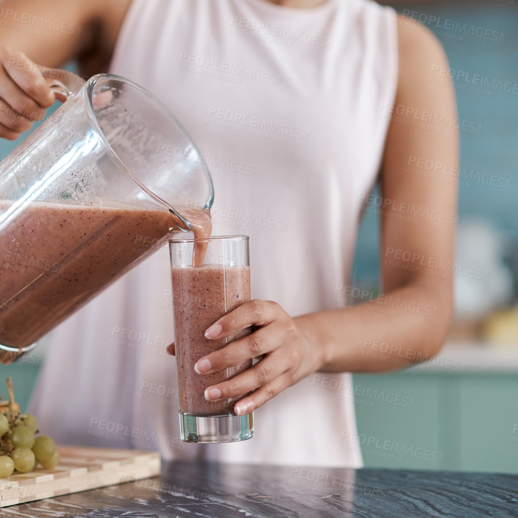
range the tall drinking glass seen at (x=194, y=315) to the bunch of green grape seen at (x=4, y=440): 19.4 centimetres
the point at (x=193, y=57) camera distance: 107.9 centimetres
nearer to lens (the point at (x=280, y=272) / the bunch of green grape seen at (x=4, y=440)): The bunch of green grape seen at (x=4, y=440)
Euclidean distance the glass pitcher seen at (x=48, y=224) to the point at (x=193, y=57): 33.0 centimetres
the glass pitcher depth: 81.3 centimetres
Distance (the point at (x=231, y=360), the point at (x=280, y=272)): 28.2 centimetres
